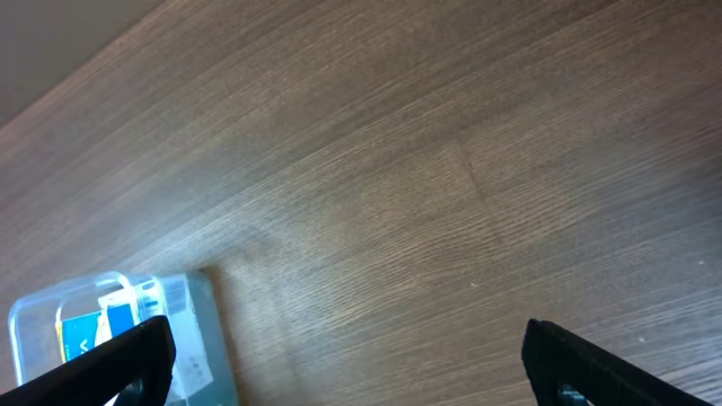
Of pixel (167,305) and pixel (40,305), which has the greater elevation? pixel (40,305)
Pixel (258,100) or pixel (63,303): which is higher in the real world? pixel (63,303)
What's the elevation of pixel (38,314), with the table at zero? 9.1 cm
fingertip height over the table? 21.9 cm
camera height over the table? 31.2 cm
